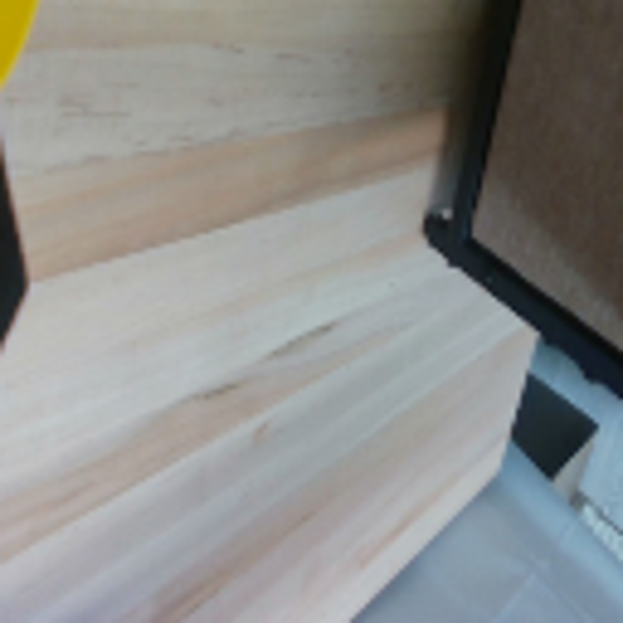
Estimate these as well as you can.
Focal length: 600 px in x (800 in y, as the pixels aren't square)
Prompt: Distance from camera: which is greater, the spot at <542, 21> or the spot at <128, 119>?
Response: The spot at <542, 21>.

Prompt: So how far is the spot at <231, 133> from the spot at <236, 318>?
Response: 8.6 cm.

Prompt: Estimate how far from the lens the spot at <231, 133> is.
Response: 30.4 cm.

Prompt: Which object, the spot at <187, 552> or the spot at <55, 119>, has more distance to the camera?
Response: The spot at <187, 552>.

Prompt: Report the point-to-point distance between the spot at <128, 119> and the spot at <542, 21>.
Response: 26.9 cm.

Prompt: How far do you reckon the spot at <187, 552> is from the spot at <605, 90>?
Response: 33.9 cm.

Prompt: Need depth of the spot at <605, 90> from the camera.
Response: 36.4 cm.

